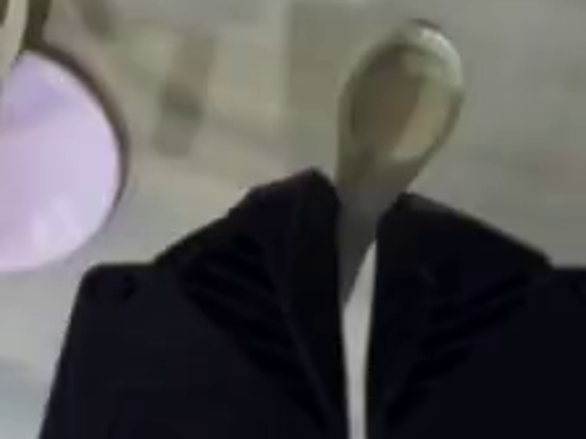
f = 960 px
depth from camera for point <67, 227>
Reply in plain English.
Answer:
The distance between the lens and point <67, 227> is 32.9 cm.
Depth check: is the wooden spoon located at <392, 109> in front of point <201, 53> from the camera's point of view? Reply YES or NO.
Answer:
YES.
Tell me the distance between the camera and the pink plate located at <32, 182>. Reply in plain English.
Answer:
The picture puts the pink plate located at <32, 182> at a depth of 32.6 cm.
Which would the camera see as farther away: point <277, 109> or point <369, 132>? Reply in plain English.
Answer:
Of the pair point <277, 109> and point <369, 132>, the one farther out is point <277, 109>.
